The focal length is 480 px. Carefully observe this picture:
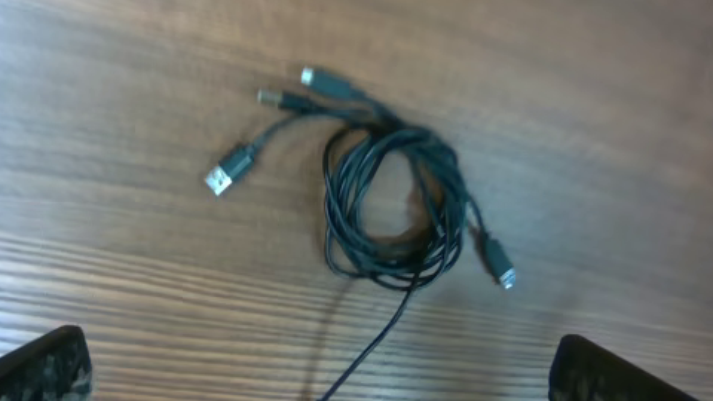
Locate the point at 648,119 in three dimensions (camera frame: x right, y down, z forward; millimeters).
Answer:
(221, -62, 376)

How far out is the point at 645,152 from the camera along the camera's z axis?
38.2cm

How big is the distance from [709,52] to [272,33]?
33.9 centimetres

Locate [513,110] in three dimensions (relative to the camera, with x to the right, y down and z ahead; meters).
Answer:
(0.106, -0.062, 0.334)

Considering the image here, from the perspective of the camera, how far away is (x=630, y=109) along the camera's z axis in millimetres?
368

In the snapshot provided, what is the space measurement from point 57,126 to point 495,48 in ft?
0.88

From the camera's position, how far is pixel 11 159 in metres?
0.24

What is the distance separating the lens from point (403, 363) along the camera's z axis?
0.35m

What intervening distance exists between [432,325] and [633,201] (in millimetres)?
189

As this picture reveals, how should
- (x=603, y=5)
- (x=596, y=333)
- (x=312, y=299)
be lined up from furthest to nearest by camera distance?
(x=596, y=333)
(x=603, y=5)
(x=312, y=299)

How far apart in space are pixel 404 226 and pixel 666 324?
27.1 cm

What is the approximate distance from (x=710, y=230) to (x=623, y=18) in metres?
0.20

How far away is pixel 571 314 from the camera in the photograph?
391 millimetres

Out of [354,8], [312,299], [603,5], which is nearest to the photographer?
[354,8]

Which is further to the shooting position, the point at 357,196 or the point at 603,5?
the point at 603,5

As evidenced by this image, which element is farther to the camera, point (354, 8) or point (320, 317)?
point (320, 317)

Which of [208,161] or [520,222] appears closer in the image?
[208,161]

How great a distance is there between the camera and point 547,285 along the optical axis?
0.38 m

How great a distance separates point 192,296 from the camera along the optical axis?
286 millimetres

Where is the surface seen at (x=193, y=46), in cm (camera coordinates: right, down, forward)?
(-9.0, -8.5, 25.7)

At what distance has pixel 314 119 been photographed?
0.29 meters

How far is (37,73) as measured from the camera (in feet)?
0.77

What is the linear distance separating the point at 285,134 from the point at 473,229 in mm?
149
